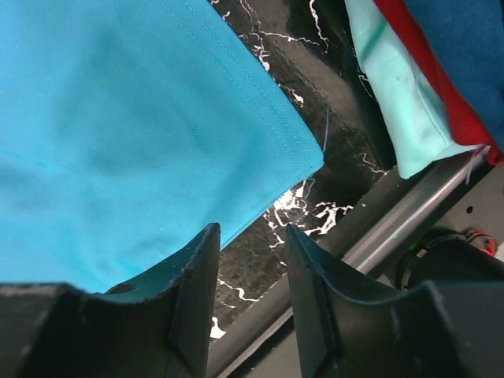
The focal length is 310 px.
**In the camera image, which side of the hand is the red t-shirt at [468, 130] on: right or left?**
Right.

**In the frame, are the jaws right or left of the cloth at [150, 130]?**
Right.

